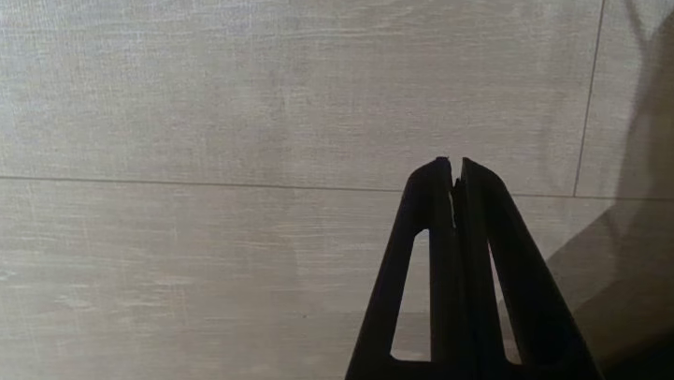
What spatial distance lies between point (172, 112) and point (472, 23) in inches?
8.72

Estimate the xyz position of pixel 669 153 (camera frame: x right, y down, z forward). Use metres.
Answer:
(0.241, -0.027, 0.418)

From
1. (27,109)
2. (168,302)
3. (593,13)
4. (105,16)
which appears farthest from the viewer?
(168,302)

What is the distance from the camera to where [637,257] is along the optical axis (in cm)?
45.0

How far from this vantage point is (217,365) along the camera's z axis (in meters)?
0.534

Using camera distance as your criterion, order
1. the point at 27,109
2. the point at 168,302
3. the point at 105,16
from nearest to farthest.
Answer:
1. the point at 105,16
2. the point at 27,109
3. the point at 168,302

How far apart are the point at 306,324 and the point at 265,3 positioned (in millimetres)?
254

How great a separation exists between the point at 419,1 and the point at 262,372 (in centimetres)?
33.3

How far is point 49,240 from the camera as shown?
0.507 meters

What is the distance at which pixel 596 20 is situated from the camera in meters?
0.392

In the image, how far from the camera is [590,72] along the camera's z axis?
1.327ft

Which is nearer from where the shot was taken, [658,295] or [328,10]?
[328,10]

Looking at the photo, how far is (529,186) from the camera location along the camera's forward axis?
44.0cm

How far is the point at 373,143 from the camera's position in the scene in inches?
17.42

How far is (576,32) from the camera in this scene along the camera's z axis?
0.397 m

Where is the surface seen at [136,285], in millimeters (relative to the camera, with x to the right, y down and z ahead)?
(-162, 78, 513)

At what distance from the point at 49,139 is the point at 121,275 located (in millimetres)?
119

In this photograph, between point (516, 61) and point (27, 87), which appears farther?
point (27, 87)

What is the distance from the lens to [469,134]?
0.432 m

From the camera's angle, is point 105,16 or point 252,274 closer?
point 105,16

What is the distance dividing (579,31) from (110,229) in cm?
37.9

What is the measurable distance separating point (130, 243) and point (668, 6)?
431mm

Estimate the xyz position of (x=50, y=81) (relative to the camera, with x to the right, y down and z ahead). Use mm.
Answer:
(-202, -77, 457)
